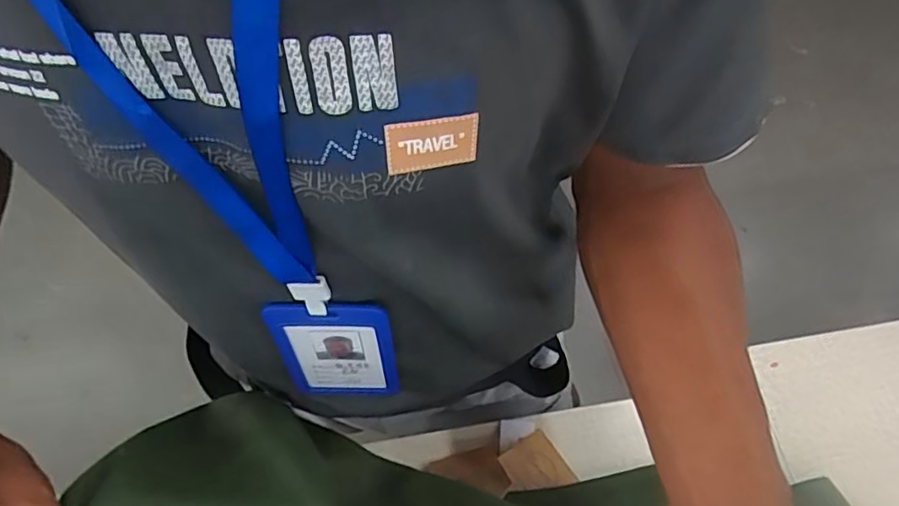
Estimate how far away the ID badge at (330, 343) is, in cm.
35.8
